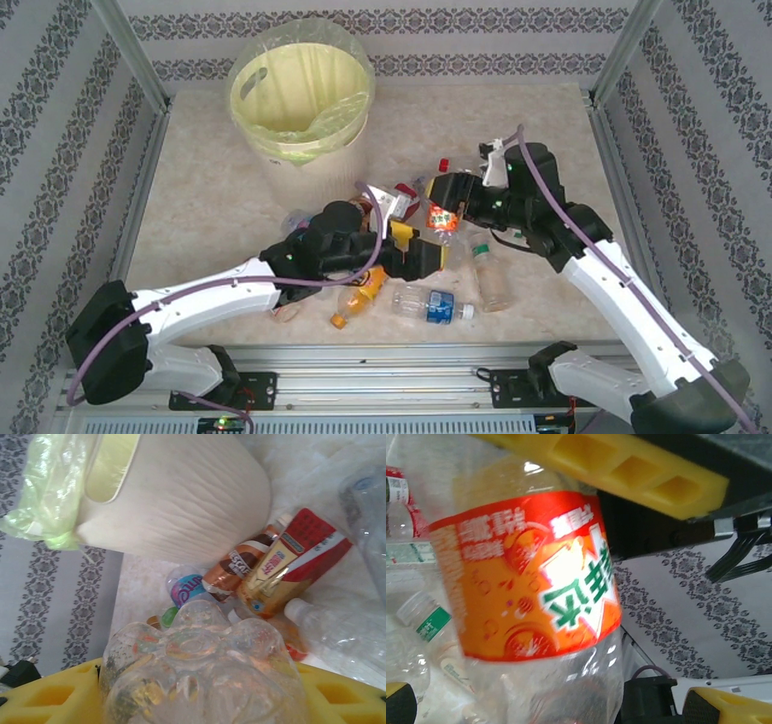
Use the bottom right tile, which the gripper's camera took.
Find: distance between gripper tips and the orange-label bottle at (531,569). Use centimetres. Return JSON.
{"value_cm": 5.0}
